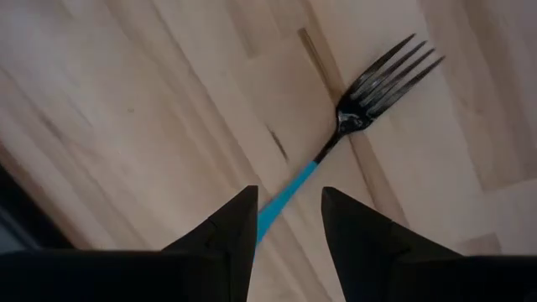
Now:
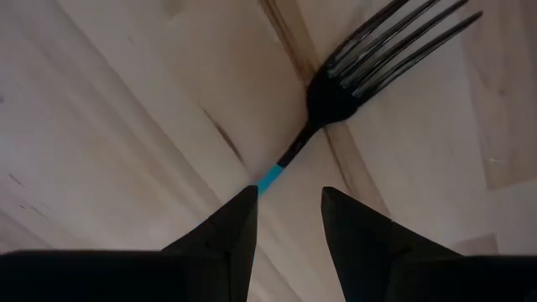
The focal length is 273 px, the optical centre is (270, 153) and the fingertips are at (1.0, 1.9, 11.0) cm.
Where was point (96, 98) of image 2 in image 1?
[192, 112]
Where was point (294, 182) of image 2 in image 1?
[325, 179]
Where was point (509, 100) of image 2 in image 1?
[485, 118]
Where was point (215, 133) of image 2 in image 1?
[270, 139]
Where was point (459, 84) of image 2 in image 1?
[445, 106]
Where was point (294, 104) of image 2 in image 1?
[326, 116]
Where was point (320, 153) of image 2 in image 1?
[345, 155]
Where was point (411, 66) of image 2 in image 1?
[406, 92]
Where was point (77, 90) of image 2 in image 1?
[181, 106]
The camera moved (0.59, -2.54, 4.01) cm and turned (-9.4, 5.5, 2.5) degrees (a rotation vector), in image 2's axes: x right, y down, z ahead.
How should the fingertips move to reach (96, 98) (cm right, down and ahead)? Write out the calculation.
Match in image 1: (192, 112)
Lens distortion: small
With the camera's turn undone = (192, 112) rotated by (9.4, -5.5, -2.5) degrees = (156, 67)
Shift in x = 156 − 96 = 60 px
Pixels from centre = 156 − 270 = -114 px
Depth = (focal length × move right − pixels from centre × move ahead) / shift = (273 × 0.59 − (-114) × 4.01) / 60 = (161.07 − (-457.14)) / 60 = 618.21 / 60 = 10.3 cm
Right of the camera = (x − centre x) × depth / focal length = (96 − 270) × 10.3 / 273 = -6.6 cm
Down from the camera = (y − centre y) × depth / focal length = (98 − 153) × 10.3 / 273 = -2.1 cm
Offset = (right, down, depth) − fingertips = (-6.6, -2.1, 10.3) − (1.0, 1.9, 11.0) = (-7.6, -4.0, -0.7) cm
Would the fingertips close on that exact spot? no
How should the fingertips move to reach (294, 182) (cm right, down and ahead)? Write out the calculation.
Match in image 1: (325, 179)
Lens distortion: small
With the camera's turn undone = (325, 179) rotated by (9.4, -5.5, -2.5) degrees = (298, 132)
Shift in y = 132 − 182 = -50 px
Pixels from centre = 132 − 153 = -21 px
Depth = (focal length × move down − pixels from centre × move ahead) / shift = (273 × (-2.54) − (-21) × 4.01) / (-50) = (-693.42 − (-84.21)) / (-50) = -609.21 / (-50) = 12.2 cm
Right of the camera = (x − centre x) × depth / focal length = (294 − 270) × 12.2 / 273 = 1.1 cm
Down from the camera = (y − centre y) × depth / focal length = (182 − 153) × 12.2 / 273 = 1.3 cm
Offset = (right, down, depth) − fingertips = (1.1, 1.3, 12.2) − (1.0, 1.9, 11.0) = (0.1, -0.6, 1.2) cm
Would the fingertips close on that exact spot? maybe
